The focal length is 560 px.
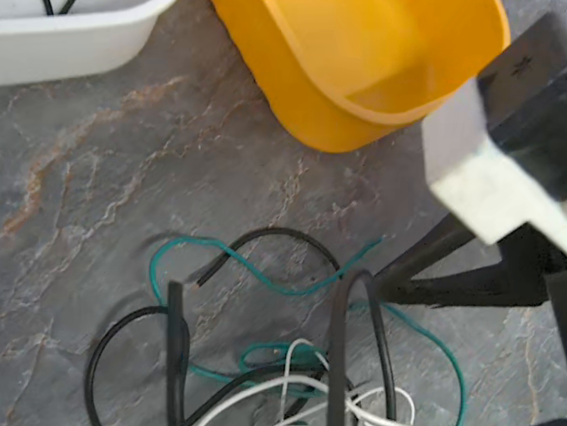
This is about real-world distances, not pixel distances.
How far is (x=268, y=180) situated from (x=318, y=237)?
4.2cm

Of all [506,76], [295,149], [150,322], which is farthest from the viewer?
[295,149]

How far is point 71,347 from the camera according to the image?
26.1 centimetres

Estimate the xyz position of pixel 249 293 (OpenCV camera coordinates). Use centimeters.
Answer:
(-1.6, 3.9, 30.0)

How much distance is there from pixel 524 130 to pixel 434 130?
3.0 centimetres

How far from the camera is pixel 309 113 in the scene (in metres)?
0.301

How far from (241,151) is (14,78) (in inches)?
4.63

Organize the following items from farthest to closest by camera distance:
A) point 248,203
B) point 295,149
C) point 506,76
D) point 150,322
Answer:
1. point 295,149
2. point 248,203
3. point 150,322
4. point 506,76

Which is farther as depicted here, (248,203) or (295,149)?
(295,149)

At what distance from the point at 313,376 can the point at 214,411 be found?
0.174 ft

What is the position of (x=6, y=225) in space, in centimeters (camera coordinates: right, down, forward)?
(-12.5, 0.5, 26.6)

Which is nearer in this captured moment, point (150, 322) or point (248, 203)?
point (150, 322)

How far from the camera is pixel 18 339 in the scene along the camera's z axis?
0.834 ft

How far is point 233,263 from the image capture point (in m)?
0.301

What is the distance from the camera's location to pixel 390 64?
15.12 inches

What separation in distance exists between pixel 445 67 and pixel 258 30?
0.150m

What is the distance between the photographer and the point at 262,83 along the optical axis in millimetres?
326

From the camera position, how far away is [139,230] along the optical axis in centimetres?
28.8

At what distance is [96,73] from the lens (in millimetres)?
295

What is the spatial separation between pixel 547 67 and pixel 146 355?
214 mm

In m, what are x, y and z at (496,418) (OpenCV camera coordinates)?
(0.130, 0.115, 0.334)

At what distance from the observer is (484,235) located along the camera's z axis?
0.146 metres
